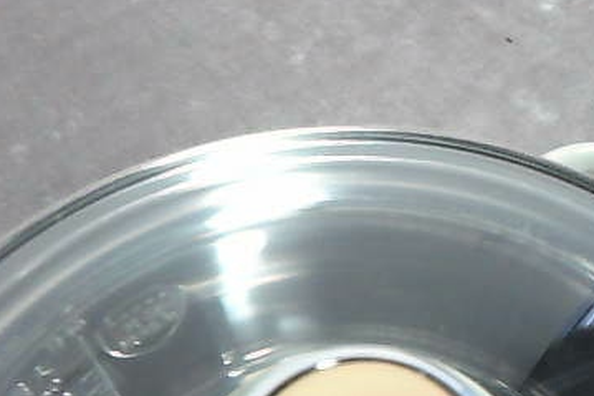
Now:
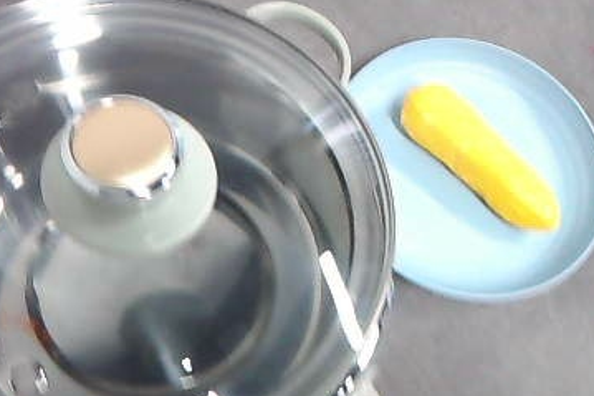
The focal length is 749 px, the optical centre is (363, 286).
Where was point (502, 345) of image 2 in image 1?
out of view
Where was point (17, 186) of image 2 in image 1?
out of view
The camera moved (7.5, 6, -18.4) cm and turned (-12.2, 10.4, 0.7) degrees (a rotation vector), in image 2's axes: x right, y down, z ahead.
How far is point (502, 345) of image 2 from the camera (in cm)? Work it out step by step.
In image 1: out of view, so can't triangulate
Depth: about 50.2 cm
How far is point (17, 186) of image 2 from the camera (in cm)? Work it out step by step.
In image 1: out of view, so can't triangulate
Depth: about 39.4 cm
